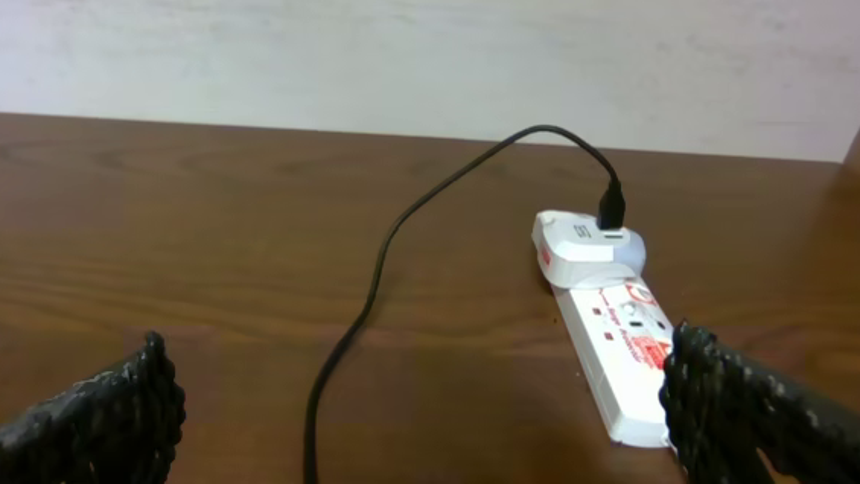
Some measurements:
From the hand's current position, the socket is to the right.
The along-axis distance from the fingertips to the socket works out to 17.1 cm.
